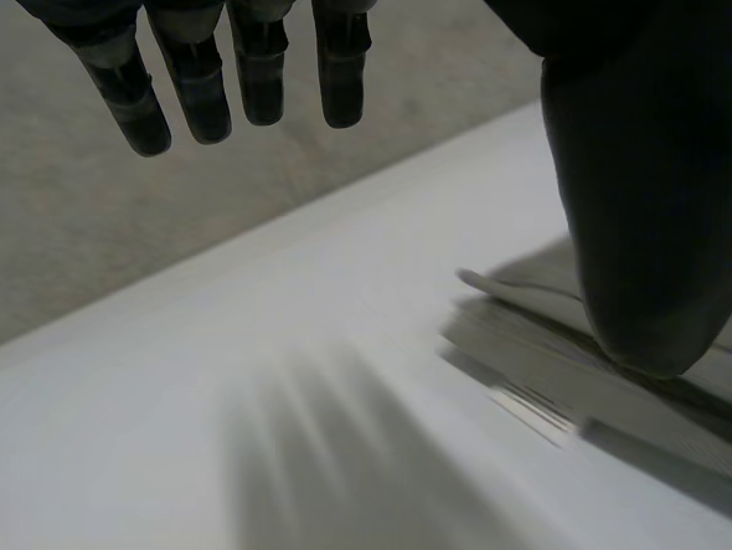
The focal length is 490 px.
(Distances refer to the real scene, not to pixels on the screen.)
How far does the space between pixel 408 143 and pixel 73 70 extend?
46.1 centimetres

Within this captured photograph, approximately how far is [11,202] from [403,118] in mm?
543

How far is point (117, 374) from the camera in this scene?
1.460ft

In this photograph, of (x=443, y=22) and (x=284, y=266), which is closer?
(x=284, y=266)

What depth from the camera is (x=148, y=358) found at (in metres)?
0.457

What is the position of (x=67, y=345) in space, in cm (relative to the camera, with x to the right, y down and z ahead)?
(-33.3, 7.9, 53.2)

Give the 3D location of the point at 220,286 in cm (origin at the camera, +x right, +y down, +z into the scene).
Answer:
(-16.8, 1.3, 55.9)

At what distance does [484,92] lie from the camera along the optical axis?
79.4 centimetres

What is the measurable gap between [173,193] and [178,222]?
0.134ft

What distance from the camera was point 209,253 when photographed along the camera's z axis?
669 millimetres

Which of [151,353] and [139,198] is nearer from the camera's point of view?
[151,353]

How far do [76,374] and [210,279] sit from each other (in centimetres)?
17.6

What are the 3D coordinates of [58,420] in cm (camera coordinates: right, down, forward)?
(-26.2, 12.4, 40.6)

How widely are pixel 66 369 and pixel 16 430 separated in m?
0.084

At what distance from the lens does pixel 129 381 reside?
429 mm

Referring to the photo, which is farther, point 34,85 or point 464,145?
point 464,145

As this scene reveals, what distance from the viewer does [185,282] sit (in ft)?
1.974

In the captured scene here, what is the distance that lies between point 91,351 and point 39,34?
0.375 m

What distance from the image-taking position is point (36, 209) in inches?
23.50

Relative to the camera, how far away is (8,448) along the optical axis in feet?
1.269

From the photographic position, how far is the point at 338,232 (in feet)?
1.945
